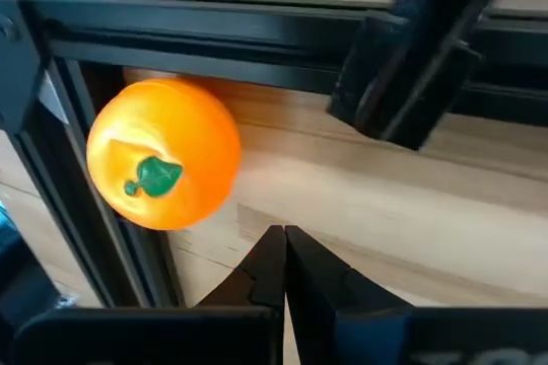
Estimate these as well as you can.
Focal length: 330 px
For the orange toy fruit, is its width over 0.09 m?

no

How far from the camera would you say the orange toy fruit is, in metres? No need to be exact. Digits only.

0.09

